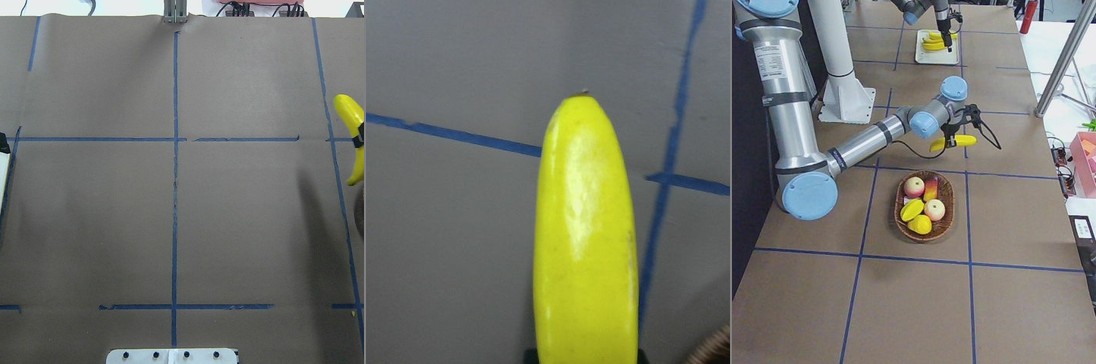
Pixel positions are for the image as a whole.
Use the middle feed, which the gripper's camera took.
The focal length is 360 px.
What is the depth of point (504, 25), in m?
0.36
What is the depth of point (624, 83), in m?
0.33
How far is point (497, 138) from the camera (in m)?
0.36
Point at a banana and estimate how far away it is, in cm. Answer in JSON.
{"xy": [586, 248], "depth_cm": 13.7}
